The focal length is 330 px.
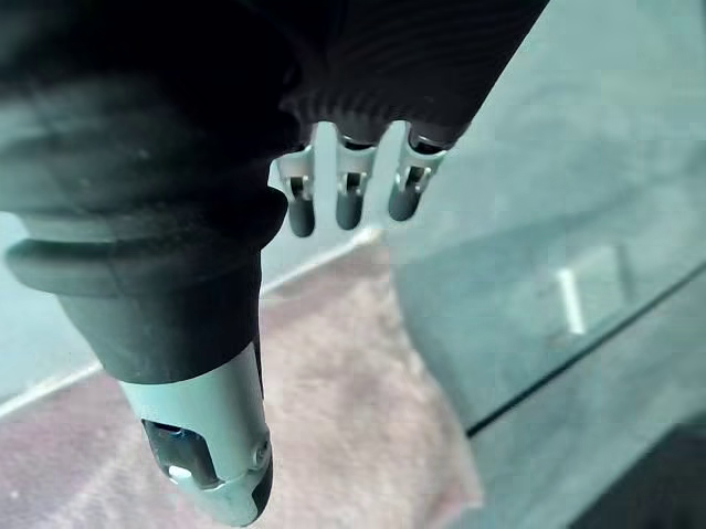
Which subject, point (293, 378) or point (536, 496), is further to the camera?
point (536, 496)

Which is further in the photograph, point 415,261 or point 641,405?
point 641,405

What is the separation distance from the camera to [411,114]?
0.277ft

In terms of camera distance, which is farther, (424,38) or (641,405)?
(641,405)

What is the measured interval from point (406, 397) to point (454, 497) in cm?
14.1

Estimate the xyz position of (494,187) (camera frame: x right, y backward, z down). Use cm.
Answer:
(16.4, -40.0, -9.0)

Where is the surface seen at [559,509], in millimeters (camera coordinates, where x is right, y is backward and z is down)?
(279, -447, 332)

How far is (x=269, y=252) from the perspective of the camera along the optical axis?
0.304 metres

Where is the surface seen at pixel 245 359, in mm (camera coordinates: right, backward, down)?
(-23, -72, 21)

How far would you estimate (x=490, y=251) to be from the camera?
1.309 ft

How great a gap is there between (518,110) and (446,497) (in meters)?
0.456

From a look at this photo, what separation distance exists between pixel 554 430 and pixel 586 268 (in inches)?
8.59

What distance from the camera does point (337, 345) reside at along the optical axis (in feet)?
1.083

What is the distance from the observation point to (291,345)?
1.026 feet

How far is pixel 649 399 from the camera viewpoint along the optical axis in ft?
1.698

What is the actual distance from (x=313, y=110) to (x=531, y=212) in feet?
1.374

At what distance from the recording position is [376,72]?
0.069 meters

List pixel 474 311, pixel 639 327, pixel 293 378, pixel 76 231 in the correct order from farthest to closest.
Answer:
1. pixel 639 327
2. pixel 474 311
3. pixel 293 378
4. pixel 76 231

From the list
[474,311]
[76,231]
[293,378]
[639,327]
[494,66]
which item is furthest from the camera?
[639,327]

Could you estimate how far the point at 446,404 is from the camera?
0.378m

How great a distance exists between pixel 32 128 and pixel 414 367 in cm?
36.4

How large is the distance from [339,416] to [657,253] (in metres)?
0.534

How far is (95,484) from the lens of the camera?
0.255 meters
